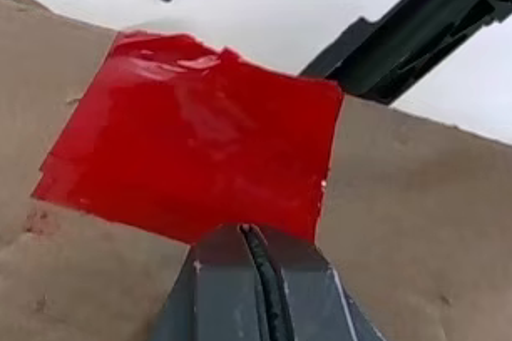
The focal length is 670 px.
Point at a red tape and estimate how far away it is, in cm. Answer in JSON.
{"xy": [188, 139], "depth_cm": 12.3}
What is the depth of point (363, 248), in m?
0.113
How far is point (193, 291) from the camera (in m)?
0.076
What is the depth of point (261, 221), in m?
0.114
